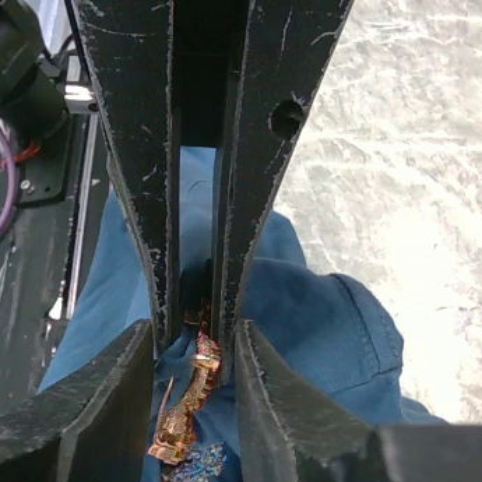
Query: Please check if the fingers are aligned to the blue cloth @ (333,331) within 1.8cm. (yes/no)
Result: No
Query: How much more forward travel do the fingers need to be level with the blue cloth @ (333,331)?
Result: Approx. 7mm
